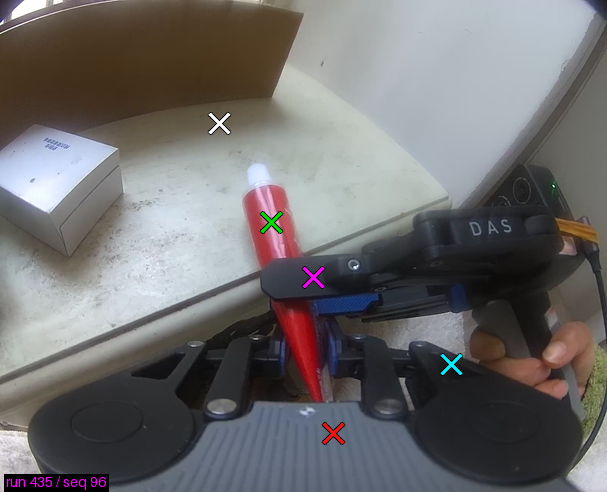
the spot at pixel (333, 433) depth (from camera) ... 51 millimetres
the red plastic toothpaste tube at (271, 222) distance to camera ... 117 millimetres
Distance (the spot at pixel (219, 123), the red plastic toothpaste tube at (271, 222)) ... 109 millimetres
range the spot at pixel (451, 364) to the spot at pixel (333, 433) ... 48 millimetres
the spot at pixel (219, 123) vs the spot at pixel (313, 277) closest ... The spot at pixel (313, 277)
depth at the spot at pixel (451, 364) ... 77 millimetres
